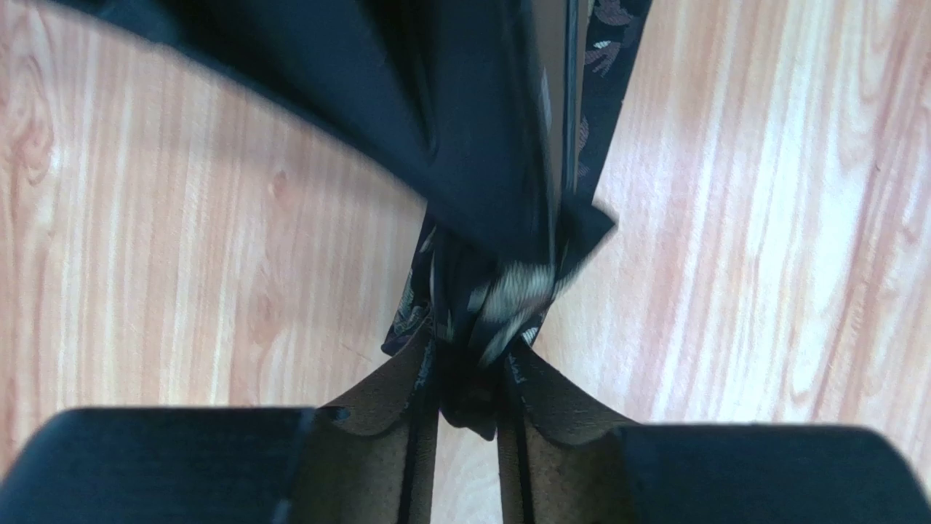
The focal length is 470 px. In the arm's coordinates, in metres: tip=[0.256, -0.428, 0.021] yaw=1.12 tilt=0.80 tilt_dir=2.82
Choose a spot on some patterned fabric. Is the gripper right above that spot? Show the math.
Patterned fabric: at (483, 295)
Where the gripper would land: (469, 326)
Offset right in the picture ≈ 0.008 m
Offset up in the picture ≈ 0.015 m
Picture right, in the arm's axes = (cos(yaw), sin(yaw)) = (cos(1.12), sin(1.12)) = (0.436, 0.900)
Picture up, in the arm's axes = (-sin(yaw), cos(yaw)) = (-0.900, 0.436)
Move = offset right × picture right + offset up × picture up = 0.008 × (0.436, 0.900) + 0.015 × (-0.900, 0.436) = (-0.010, 0.014) m
Target = tip + move = (0.256, -0.428) + (-0.010, 0.014) = (0.246, -0.414) m
Distance to move = √((-0.010)² + 0.014²) = 0.017 m
Lined up (within 0.02 m)? 0.017 < 0.02, so yes
